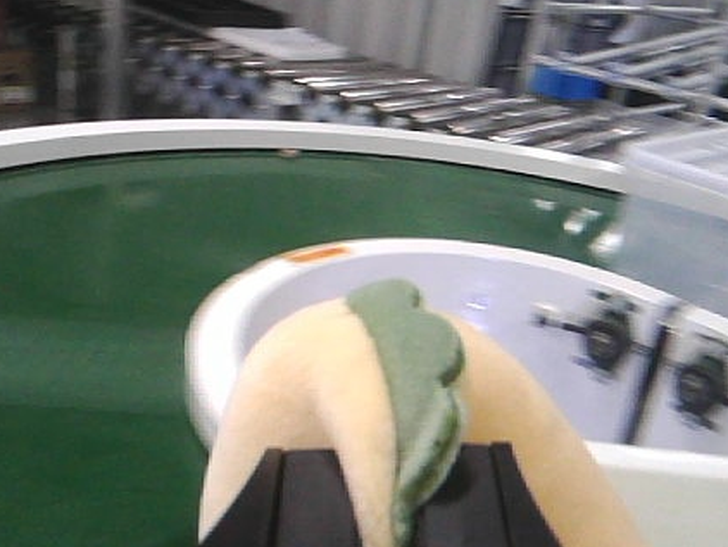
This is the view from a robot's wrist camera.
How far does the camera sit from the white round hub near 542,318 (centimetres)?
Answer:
Approximately 102.0 cm.
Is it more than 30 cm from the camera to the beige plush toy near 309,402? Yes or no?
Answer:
no
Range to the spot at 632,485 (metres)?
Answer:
The spot at 632,485 sits about 0.317 m away.
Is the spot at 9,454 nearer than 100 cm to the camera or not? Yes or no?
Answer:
yes
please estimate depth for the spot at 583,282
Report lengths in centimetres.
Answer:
99.3 cm.
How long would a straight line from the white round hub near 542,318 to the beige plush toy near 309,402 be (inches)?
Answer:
About 36.4 in, straight-line.
